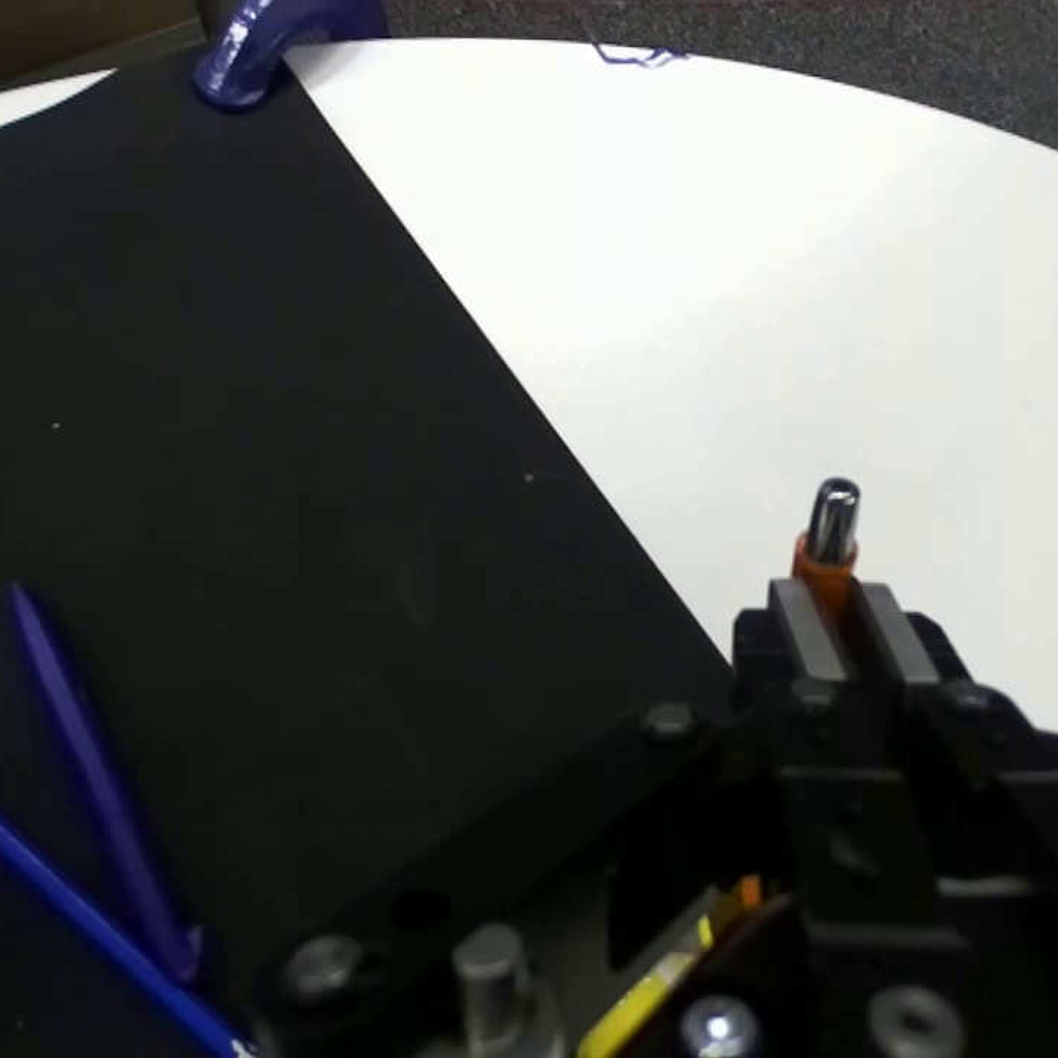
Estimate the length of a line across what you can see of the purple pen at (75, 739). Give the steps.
Actual size ~ 13.5 cm
Edges: (10, 601), (191, 981)
Apparent size = sqrt((191 - 10)**2 + (981 - 601)**2) = 421 px
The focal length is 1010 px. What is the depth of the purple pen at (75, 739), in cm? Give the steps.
Depth = focal length * actual size / apparent size = 1010 * 13.5 / 421 = 32.4 cm
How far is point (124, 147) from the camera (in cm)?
39.4
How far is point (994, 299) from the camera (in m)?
0.439
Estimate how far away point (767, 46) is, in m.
1.456
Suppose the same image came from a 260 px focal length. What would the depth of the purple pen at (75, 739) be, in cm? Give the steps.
Depth = focal length * actual size / apparent size = 260 * 13.5 / 421 = 8.3 cm
